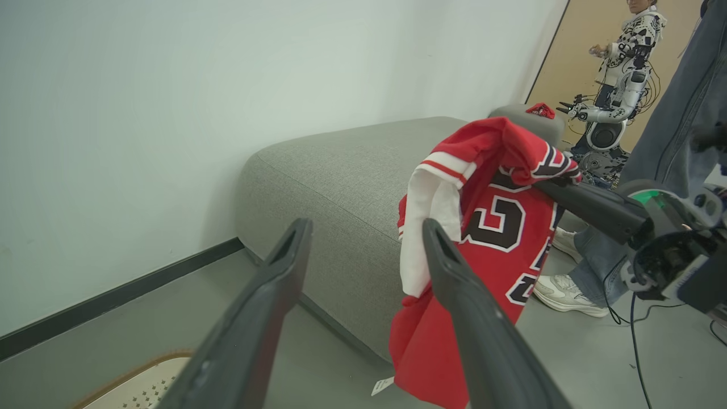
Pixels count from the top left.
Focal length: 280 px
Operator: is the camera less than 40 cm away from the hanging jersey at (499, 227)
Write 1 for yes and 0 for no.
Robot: 1
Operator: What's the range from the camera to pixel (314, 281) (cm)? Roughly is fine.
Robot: 53 cm
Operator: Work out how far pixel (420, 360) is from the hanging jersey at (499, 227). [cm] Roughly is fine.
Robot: 12 cm
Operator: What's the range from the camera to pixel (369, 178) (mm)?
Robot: 528 mm
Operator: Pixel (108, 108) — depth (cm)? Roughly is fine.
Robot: 41 cm
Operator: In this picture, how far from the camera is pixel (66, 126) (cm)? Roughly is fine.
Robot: 38 cm
